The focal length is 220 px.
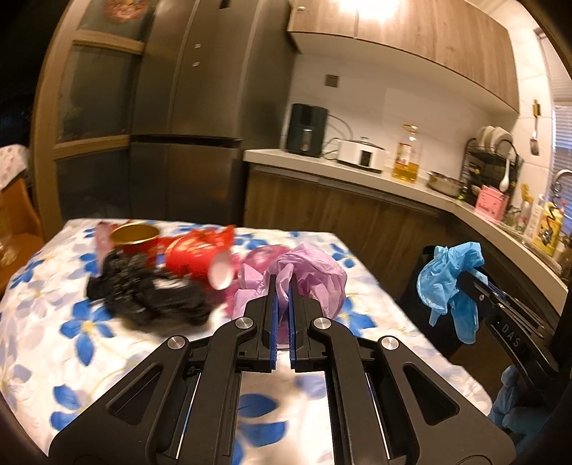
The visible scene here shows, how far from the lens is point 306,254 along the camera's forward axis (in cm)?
13.2

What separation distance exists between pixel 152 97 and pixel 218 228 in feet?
2.89

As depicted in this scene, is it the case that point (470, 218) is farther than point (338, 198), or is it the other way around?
point (338, 198)

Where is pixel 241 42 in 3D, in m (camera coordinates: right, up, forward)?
(-0.174, 0.760, 0.638)

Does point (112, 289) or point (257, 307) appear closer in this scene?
point (257, 307)

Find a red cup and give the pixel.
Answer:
[138,240]

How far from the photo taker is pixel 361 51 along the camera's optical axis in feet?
3.00

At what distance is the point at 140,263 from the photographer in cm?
22.4

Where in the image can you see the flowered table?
[89, 343]

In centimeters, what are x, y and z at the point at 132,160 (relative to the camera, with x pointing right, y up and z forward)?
(-87.0, 38.9, 98.6)

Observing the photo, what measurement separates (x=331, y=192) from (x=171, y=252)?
29.88 inches

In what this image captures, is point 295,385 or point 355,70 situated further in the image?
point 355,70

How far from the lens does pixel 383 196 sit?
0.86 m

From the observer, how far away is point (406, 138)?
3.379ft

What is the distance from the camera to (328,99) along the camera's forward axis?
1.24 m

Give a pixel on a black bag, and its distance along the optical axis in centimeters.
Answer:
[143,290], 18.7 centimeters

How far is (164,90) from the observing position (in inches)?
30.95

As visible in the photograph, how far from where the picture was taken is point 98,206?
3.048 feet

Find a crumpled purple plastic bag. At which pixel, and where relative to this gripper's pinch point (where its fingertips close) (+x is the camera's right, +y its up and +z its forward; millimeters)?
[315, 272], offset (19, 8, -2)

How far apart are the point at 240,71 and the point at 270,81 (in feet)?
0.99

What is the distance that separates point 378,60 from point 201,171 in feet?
4.10
